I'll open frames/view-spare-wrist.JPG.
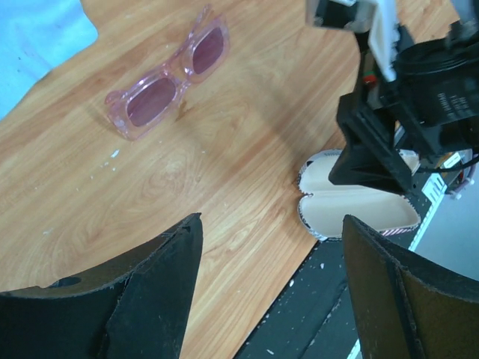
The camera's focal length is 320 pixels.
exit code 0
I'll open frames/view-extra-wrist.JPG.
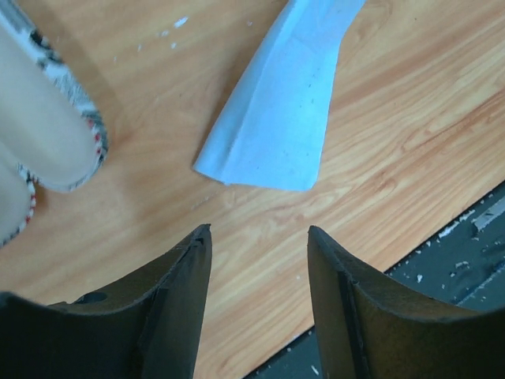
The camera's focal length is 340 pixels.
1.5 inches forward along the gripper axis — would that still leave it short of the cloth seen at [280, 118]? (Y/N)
Y
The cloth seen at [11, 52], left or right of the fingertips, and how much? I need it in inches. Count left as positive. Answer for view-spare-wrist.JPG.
7.7
